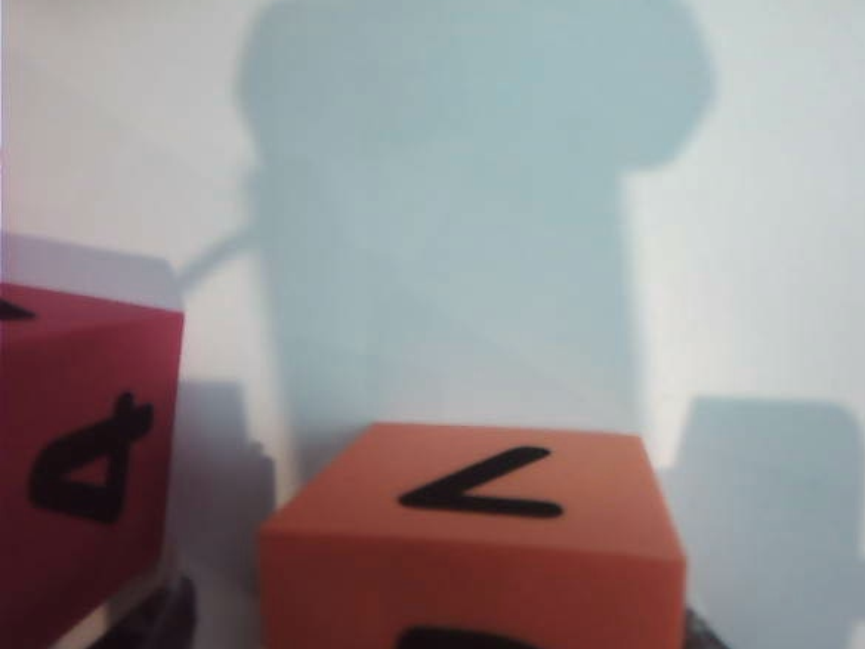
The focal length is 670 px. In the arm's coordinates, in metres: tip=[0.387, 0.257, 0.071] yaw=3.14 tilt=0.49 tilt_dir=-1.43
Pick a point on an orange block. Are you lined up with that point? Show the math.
Orange block: pixel (473, 555)
Going straight down, the gripper lands at: (418, 590)
Error right in the picture ≈ 0.010 m
Error up in the picture ≈ 0.014 m
Picture right, in the arm's axes = (cos(yaw), sin(yaw)) = (cos(3.14), sin(3.14)) = (-1.000, 0.002)
Picture up, in the arm's axes = (-sin(yaw), cos(yaw)) = (-0.002, -1.000)
Move = error right × picture right + error up × picture up = 0.010 × (-1.000, 0.002) + 0.014 × (-0.002, -1.000) = (-0.010, -0.014) m
Target = tip + move = (0.387, 0.257) + (-0.010, -0.014) = (0.377, 0.243) m
Distance to move = √((-0.010)² + (-0.014)²) = 0.017 m
Lined up (within 0.02 m)? 0.017 < 0.02, so yes
